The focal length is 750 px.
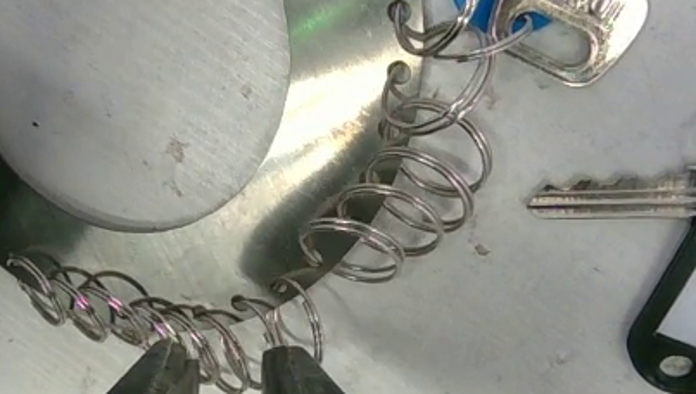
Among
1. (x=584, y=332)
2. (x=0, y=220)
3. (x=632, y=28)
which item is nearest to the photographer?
(x=632, y=28)

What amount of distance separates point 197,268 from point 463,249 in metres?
0.064

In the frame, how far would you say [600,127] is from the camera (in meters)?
0.149

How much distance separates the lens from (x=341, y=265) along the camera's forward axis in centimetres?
17.2

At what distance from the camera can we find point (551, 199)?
155 mm

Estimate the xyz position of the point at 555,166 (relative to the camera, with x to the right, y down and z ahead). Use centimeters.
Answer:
(4.0, -0.6, 15.4)

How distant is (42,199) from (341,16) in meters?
0.092

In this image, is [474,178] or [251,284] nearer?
[474,178]

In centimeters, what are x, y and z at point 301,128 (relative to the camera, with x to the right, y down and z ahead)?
(-1.0, -1.4, 16.3)

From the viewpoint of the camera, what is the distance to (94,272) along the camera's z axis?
190mm

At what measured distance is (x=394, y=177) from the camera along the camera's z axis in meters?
0.162

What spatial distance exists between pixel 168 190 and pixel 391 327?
2.42 inches

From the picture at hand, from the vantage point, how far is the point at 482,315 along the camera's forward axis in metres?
0.167

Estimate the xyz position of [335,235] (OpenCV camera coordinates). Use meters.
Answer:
(-0.003, 0.009, 0.169)

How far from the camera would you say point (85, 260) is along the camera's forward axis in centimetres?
19.0

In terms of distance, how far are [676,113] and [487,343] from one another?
0.060 meters

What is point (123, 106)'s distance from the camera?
0.566 ft

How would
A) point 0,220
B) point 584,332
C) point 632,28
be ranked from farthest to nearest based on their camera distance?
point 0,220
point 584,332
point 632,28

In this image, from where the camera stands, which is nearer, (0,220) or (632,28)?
(632,28)

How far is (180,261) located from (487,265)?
0.073 meters

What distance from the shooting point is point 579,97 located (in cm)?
14.8

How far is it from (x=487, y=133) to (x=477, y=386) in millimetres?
59

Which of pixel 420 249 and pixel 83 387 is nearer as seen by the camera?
pixel 420 249
